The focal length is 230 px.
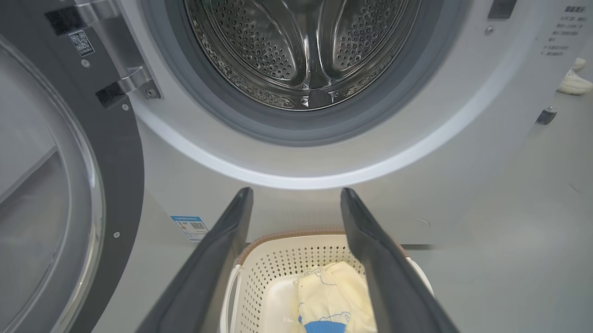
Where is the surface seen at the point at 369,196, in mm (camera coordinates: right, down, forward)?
(122, 59, 378)

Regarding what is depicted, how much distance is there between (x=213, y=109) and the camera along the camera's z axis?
29.9 centimetres

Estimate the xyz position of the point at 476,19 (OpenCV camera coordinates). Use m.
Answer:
(0.177, -0.138, 0.214)

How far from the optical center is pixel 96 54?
0.214 meters

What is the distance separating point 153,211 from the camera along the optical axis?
641 millimetres

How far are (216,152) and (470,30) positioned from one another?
1.139 ft

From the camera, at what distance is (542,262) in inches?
18.02

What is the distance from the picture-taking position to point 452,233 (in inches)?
20.64

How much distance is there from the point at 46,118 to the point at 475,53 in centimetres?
40.2

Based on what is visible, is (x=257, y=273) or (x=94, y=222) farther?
(x=257, y=273)

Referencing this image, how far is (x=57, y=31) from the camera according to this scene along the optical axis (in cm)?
17.9

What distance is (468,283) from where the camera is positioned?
0.445m

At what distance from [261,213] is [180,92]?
0.248 meters

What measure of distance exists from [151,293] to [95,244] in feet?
1.356

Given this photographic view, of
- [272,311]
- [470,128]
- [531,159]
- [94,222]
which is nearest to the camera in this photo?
[94,222]

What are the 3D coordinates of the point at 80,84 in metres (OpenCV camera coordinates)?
(-0.194, -0.069, 0.199)

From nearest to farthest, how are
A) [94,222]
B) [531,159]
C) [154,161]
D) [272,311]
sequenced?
[94,222] → [154,161] → [272,311] → [531,159]

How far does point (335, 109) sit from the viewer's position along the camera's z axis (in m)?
0.320

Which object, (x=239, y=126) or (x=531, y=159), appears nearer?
(x=239, y=126)

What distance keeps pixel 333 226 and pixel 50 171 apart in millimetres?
399

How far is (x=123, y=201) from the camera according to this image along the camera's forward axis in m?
0.258

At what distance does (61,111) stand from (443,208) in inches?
20.24

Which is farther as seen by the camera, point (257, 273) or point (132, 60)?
point (257, 273)
